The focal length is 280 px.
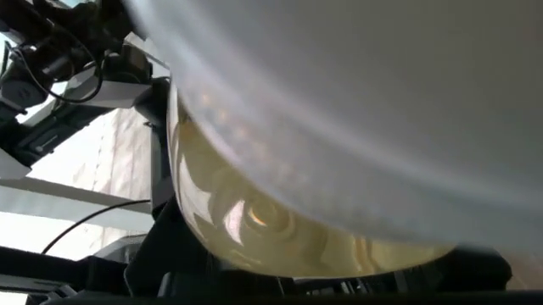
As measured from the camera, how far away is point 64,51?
0.29 metres

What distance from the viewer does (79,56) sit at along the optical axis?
29.8 centimetres

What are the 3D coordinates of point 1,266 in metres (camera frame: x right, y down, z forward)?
(-0.214, 0.092, 0.217)

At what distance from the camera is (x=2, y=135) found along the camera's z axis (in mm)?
328

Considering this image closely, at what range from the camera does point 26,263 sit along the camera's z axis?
0.753 feet

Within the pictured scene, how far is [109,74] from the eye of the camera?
0.31m

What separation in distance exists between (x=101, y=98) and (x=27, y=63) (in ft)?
0.25

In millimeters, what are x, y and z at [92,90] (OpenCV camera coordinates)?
(-202, -68, 311)

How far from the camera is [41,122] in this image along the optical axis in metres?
0.33

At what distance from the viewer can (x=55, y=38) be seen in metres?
0.29

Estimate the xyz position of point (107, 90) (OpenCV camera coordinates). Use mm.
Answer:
(-186, -68, 312)

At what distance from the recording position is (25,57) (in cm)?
29.2

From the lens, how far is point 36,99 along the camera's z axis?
311 millimetres
